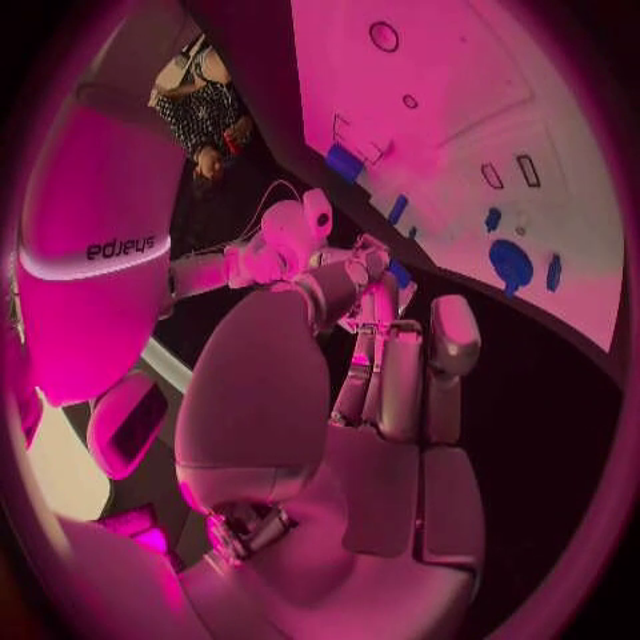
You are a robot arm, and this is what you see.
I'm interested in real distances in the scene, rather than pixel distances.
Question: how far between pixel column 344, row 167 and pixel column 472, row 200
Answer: about 19.2 centimeters

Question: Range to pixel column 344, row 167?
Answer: about 24.8 centimeters

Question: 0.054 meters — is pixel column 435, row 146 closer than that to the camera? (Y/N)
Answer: N

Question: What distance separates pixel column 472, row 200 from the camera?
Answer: about 13.6 centimeters

